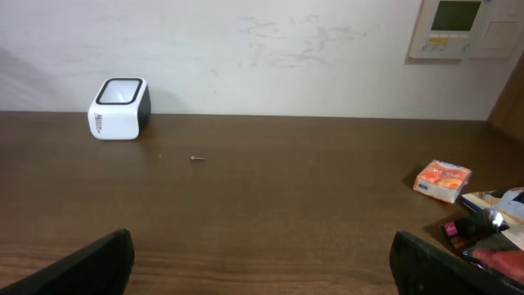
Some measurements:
Estimate how far the small orange packet sits to the left or right of the gripper tips. (Unit: millimetres) Leave out the unit. Positive means right.
Answer: 259
how far forward along the gripper's pointing direction is the small orange packet relative to the finger tips
(Unit: millimetres) Leave out the unit.
Answer: 251
